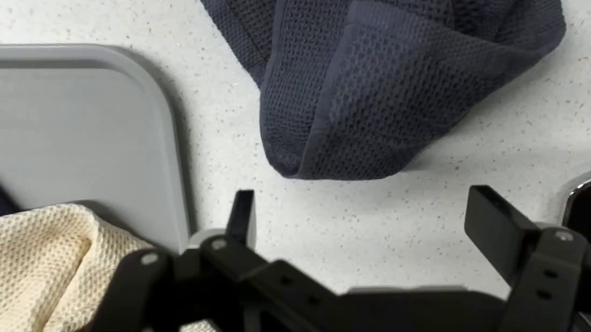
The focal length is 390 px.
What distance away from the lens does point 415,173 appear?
0.327m

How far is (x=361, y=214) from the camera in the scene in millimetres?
346

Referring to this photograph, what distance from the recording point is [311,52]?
256 millimetres

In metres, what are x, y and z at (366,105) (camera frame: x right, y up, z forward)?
(0.042, 0.036, 0.232)

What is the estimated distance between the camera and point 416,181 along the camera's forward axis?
1.083ft

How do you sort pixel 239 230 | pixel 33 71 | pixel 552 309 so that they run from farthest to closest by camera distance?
pixel 33 71, pixel 239 230, pixel 552 309

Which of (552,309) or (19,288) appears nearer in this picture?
(552,309)

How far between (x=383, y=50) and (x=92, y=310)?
0.997ft

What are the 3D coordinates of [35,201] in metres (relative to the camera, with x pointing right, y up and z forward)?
(-0.238, -0.032, 0.355)

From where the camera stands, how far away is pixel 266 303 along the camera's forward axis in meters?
0.088

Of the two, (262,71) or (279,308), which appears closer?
(279,308)

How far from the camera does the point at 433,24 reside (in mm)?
207

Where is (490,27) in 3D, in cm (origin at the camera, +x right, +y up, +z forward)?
(12.3, 8.8, 24.8)

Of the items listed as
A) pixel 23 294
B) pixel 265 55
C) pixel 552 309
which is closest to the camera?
pixel 552 309

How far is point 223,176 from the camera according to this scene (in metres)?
0.338

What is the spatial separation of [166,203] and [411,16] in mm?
252

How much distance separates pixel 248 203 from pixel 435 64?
0.137m

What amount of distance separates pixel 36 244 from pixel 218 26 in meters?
0.252

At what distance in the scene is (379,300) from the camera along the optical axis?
0.092 m

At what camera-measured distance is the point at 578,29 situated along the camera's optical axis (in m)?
0.273

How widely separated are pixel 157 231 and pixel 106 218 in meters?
0.047

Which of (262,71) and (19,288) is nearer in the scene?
(262,71)

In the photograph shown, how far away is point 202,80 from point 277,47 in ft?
0.230
